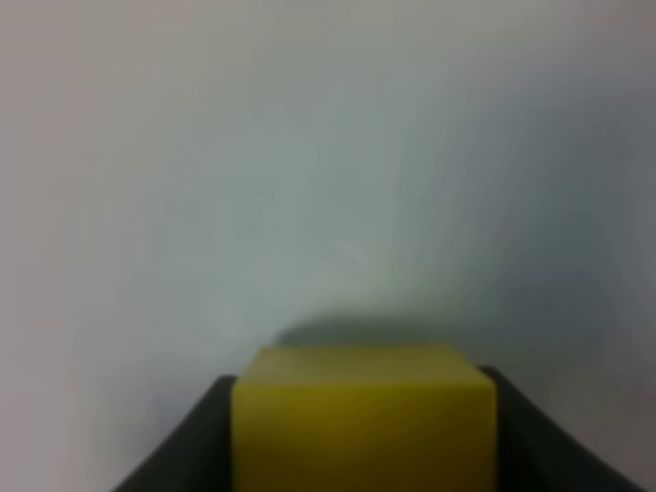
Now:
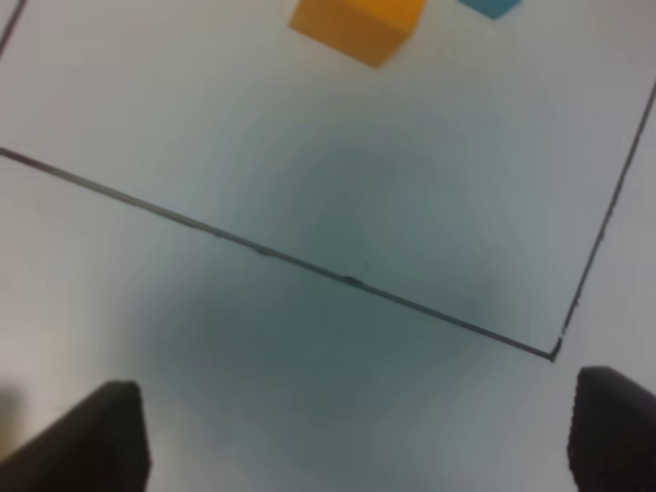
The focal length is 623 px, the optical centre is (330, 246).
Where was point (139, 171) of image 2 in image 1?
out of view
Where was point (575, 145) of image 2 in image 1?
out of view
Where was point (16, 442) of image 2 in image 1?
on the gripper
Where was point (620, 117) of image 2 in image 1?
out of view
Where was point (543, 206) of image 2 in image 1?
out of view
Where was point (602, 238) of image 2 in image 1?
out of view
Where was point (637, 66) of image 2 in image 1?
out of view
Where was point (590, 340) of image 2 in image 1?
out of view
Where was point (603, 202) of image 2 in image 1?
out of view
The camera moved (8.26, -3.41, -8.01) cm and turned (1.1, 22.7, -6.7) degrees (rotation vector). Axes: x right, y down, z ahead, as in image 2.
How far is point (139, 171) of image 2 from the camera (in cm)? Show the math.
In image 1: out of view, so can't triangulate
Depth by eye ≈ 22.6 cm
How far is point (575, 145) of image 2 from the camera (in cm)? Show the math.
In image 1: out of view, so can't triangulate
Depth by eye ≈ 26.3 cm
